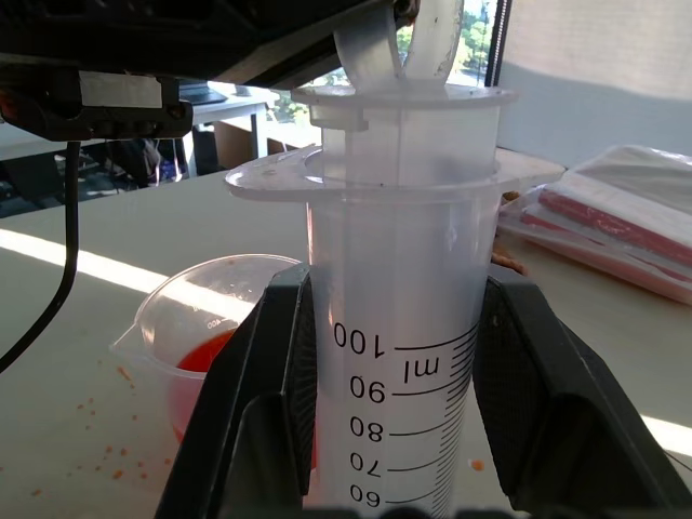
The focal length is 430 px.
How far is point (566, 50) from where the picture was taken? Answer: 31.1in
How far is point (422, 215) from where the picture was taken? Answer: 2.7in
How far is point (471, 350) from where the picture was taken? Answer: 3.3in
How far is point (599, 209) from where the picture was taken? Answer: 15.6in
